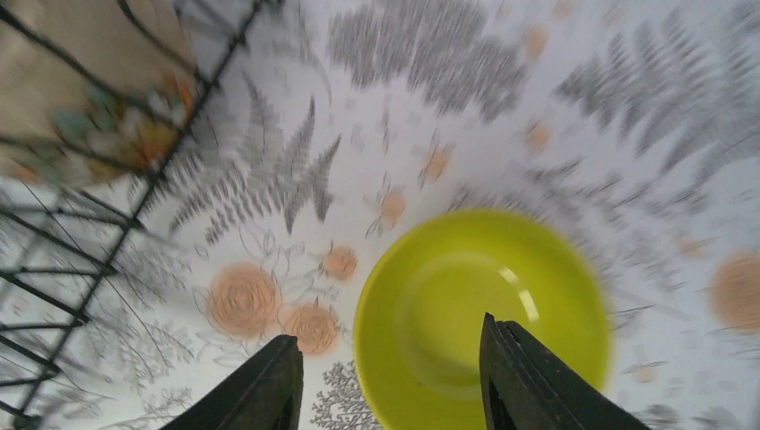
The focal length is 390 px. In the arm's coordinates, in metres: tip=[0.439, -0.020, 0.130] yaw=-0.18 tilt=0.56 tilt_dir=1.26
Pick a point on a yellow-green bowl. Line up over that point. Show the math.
Yellow-green bowl: pixel (479, 263)
Going straight down, the gripper lands at: (378, 312)
Offset right in the image ≈ 0.056 m
Offset up in the image ≈ 0.022 m
Image right, in the arm's axes = (cos(yaw), sin(yaw)) = (cos(-0.18), sin(-0.18)) = (0.984, -0.179)
Image up, in the arm's axes = (-sin(yaw), cos(yaw)) = (0.179, 0.984)
Move = offset right × image right + offset up × image up = 0.056 × (0.984, -0.179) + 0.022 × (0.179, 0.984) = (0.059, 0.012) m
New position = tip + move = (0.439, -0.020) + (0.059, 0.012) = (0.498, -0.008) m
Length of the move = √(0.059² + 0.012²) = 0.060 m
Already lined up (within 0.02 m)? 0.060 ≥ 0.02, so no
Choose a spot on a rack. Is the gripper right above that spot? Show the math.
Rack: pixel (40, 217)
Going straight down, the gripper lands at: (378, 312)
Offset right in the image ≈ -0.187 m
Offset up in the image ≈ 0.048 m
Image right, in the arm's axes = (cos(yaw), sin(yaw)) = (cos(-0.18), sin(-0.18)) = (0.984, -0.179)
Image up, in the arm's axes = (-sin(yaw), cos(yaw)) = (0.179, 0.984)
Move = offset right × image right + offset up × image up = -0.187 × (0.984, -0.179) + 0.048 × (0.179, 0.984) = (-0.175, 0.081) m
New position = tip + move = (0.439, -0.020) + (-0.175, 0.081) = (0.264, 0.061) m
Length of the move = √((-0.175)² + 0.081²) = 0.193 m
Lined up (within 0.02 m)? 0.193 ≥ 0.02, so no
